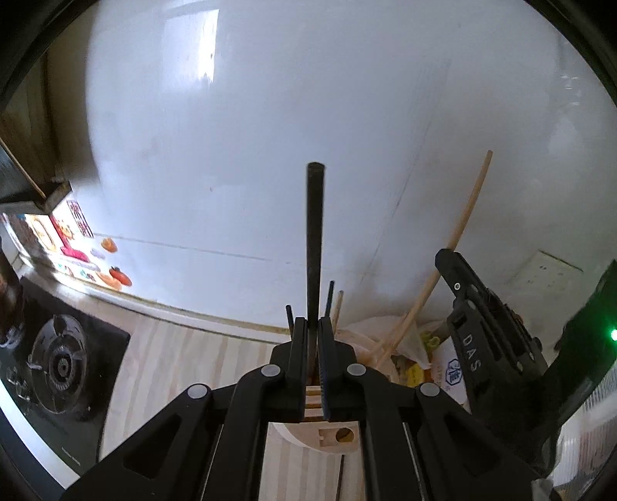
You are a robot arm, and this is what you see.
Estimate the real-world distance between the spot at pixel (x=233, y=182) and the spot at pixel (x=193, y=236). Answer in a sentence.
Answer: My estimate is 0.099 metres.
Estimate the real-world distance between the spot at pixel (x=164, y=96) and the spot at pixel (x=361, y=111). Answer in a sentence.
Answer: My estimate is 0.160 metres.
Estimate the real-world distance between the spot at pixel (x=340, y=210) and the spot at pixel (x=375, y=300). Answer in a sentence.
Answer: My estimate is 0.160 metres.
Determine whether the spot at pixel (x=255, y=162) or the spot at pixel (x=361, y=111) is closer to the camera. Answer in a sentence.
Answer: The spot at pixel (x=361, y=111) sits closer.
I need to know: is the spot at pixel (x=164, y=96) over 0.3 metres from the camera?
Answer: No
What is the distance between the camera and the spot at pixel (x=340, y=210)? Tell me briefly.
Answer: Looks like 0.215 metres.
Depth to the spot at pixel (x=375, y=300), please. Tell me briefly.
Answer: Looks like 0.320 metres.
